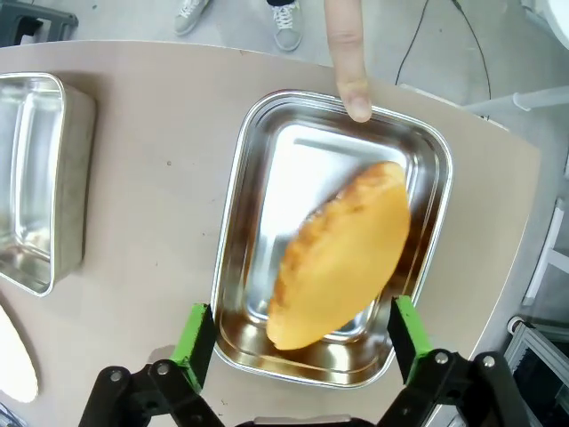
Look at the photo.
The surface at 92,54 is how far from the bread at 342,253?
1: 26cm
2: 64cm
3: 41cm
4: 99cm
1: 26cm
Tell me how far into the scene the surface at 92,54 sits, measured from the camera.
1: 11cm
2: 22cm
2: 22cm
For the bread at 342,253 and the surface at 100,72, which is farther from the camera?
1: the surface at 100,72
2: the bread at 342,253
1: the surface at 100,72
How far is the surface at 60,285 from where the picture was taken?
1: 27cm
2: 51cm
1: 27cm
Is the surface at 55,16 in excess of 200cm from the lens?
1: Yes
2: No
2: No
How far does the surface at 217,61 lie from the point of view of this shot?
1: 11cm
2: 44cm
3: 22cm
3: 22cm
